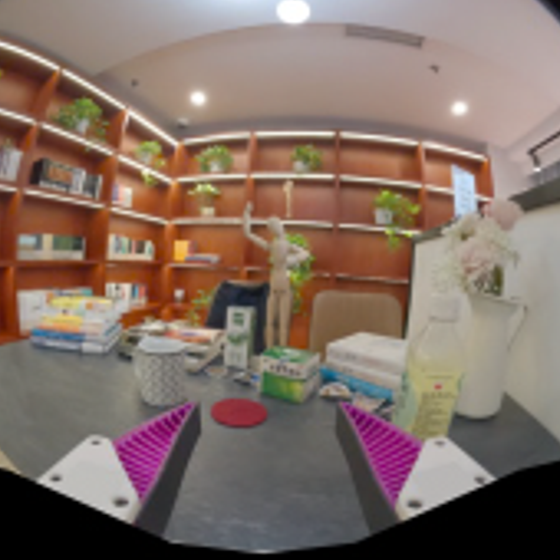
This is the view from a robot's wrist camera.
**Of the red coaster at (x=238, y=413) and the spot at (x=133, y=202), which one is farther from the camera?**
The spot at (x=133, y=202) lies farther out.

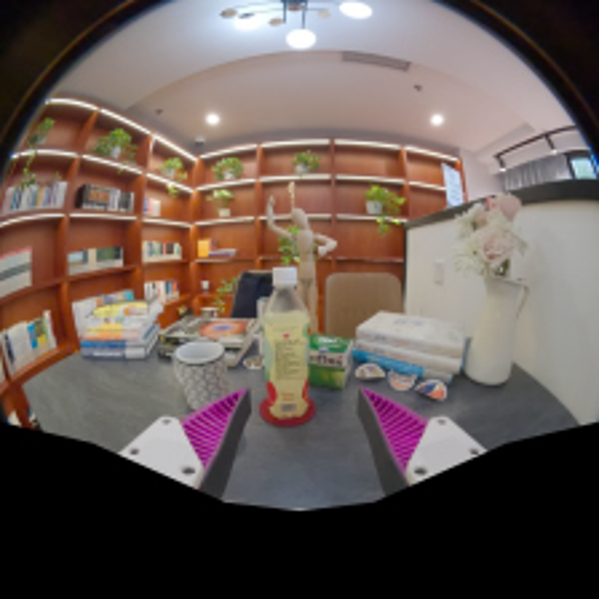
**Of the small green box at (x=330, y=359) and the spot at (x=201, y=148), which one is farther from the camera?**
The spot at (x=201, y=148) lies farther out.

